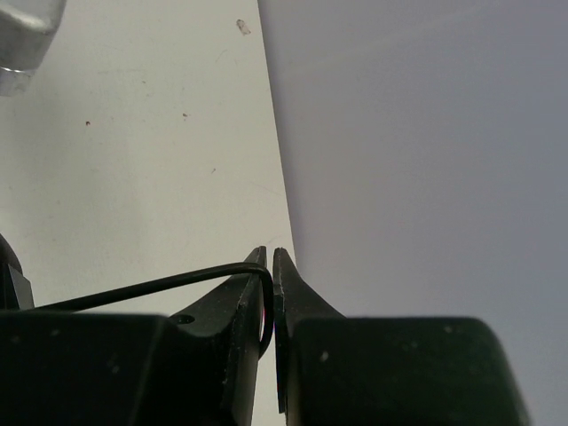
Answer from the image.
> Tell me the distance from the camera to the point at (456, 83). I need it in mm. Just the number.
477
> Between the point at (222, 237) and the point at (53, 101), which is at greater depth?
point at (222, 237)
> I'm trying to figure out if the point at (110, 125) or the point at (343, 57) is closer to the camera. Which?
point at (110, 125)
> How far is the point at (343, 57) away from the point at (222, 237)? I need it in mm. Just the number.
355
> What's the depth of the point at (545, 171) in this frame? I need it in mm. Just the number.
436
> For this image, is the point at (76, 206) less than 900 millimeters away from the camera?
yes
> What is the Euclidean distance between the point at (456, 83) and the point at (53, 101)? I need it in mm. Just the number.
503
